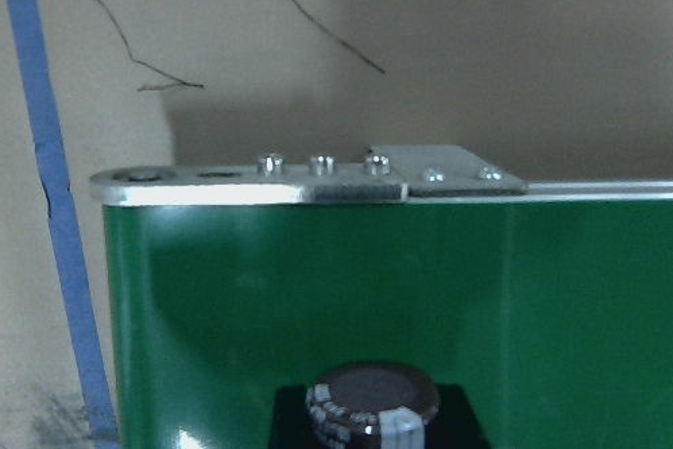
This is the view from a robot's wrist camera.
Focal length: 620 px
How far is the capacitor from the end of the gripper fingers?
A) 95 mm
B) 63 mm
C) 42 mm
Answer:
C) 42 mm
